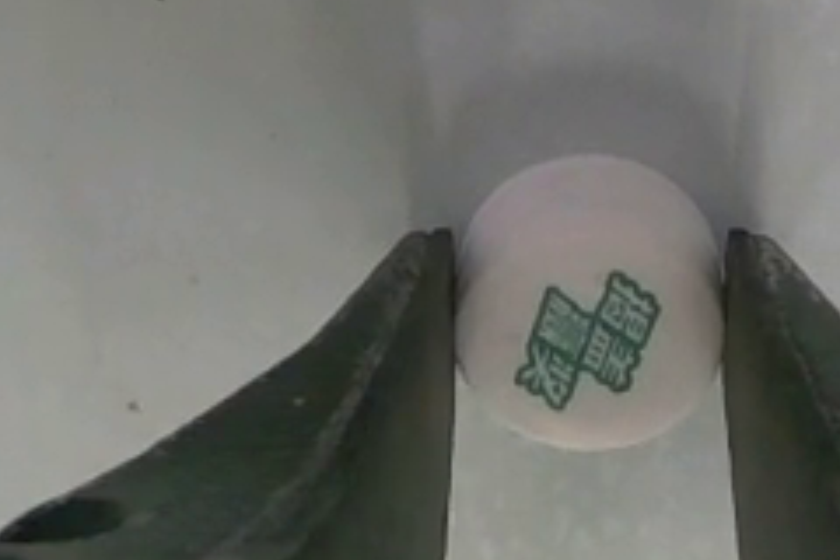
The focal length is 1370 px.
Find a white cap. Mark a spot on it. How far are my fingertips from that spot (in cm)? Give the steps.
Where the fingertips would meet: at (592, 268), depth: about 14.9 cm
White cap: at (593, 260), depth: about 13.8 cm
Forward = object depth - fingertip depth = 13.8 - 14.9 = -1.1 cm
Right of the fingertips: about 0.0 cm
Down from the fingertips: about -0.2 cm
Straight-line distance = sqrt(forward^2 + right^2 + down^2) = sqrt((-1.1)^2 + 0.0^2 + (-0.2)^2) = 1.1 cm
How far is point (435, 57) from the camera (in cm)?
14.4
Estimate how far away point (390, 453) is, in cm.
9.8
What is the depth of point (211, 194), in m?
0.150
